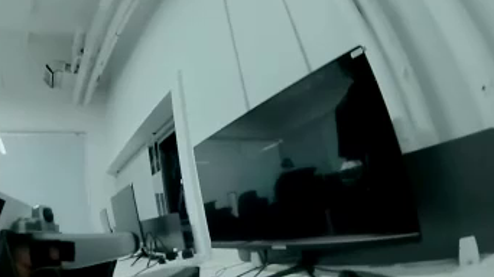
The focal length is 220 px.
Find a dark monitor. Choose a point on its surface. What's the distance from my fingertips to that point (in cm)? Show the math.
Where the fingertips would meet: pixel (258, 268), depth ~ 10.7 cm
Dark monitor: pixel (309, 170), depth ~ 45.1 cm
Forward = object depth - fingertip depth = 45.1 - 10.7 = 34.4 cm
Right of the fingertips ~ 8.6 cm
Down from the fingertips ~ -4.3 cm
Total distance = sqrt(forward**2 + right**2 + down**2) = sqrt(34.4**2 + 8.6**2 + (-4.3)**2) = 35.7 cm
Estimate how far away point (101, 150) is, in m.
2.49
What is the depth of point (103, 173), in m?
2.46
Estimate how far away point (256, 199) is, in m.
0.56
